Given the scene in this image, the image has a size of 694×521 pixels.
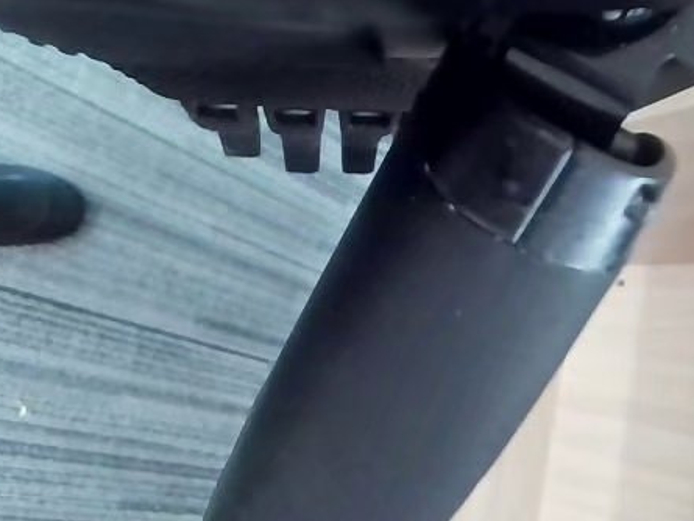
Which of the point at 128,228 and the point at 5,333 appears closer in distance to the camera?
the point at 5,333

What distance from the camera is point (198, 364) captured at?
52.2 centimetres

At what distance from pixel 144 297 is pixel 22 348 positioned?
0.108 metres

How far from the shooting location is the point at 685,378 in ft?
2.043

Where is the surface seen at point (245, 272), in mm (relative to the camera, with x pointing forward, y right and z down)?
(555, -119, 14)

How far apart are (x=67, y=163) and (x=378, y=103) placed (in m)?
0.477

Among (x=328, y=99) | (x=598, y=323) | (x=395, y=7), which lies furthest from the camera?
(x=598, y=323)

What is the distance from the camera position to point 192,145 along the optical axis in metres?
0.527

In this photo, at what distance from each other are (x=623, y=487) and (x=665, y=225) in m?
0.367

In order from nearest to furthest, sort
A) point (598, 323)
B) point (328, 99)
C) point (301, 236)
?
point (328, 99) < point (301, 236) < point (598, 323)

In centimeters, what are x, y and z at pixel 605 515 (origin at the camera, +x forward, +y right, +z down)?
(64.7, 36.2, 35.7)

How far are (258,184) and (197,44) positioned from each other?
0.525 m

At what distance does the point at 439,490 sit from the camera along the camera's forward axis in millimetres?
53

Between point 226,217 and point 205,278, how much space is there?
0.074 metres

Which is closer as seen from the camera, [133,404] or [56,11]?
[56,11]

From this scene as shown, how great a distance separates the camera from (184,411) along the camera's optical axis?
51.2cm

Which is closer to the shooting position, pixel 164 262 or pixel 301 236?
pixel 164 262

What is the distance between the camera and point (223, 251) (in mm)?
541

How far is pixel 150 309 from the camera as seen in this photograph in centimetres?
49.8

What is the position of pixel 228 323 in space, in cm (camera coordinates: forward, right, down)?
(54.1, -13.5, 7.2)

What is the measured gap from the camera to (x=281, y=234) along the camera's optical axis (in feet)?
1.905

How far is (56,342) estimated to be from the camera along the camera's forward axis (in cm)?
45.4

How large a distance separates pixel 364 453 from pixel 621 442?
2.502 ft
